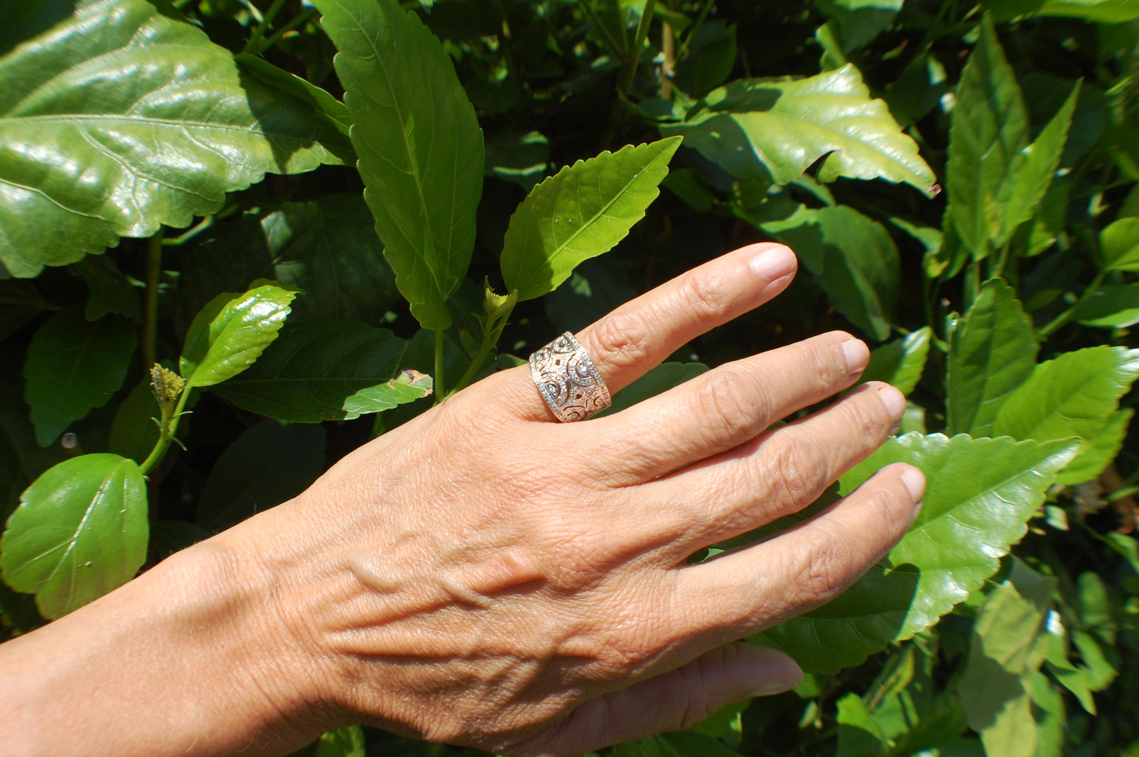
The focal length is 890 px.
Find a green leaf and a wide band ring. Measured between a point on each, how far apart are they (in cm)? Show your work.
Green leaf: pixel (802, 130), depth: about 26.2 cm
Wide band ring: pixel (568, 379), depth: about 22.3 cm
Difference across the image: about 10.1 cm
Depth difference = 26.2 - 22.3 = 3.9 cm
Total distance = sqrt(difference across the image^2 + depth difference^2) = sqrt(10.1^2 + 3.9^2) = 10.8 cm
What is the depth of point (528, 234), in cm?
23.4
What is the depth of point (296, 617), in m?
0.232
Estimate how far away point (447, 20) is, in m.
0.291
